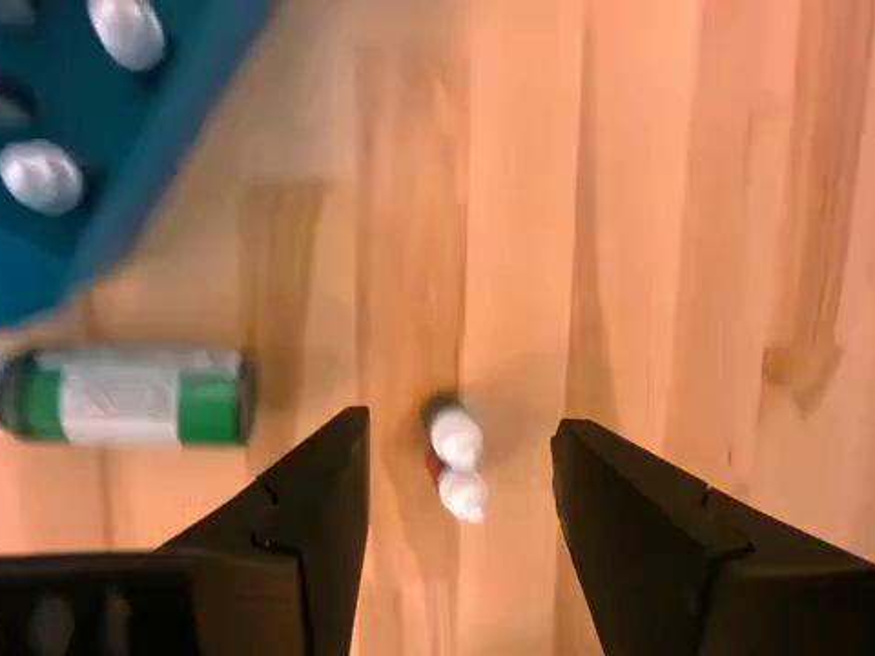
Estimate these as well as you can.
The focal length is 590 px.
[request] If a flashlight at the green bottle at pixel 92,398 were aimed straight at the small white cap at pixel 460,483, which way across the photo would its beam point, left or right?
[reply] Right
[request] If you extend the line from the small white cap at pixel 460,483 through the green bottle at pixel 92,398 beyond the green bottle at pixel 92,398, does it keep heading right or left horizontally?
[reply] Left
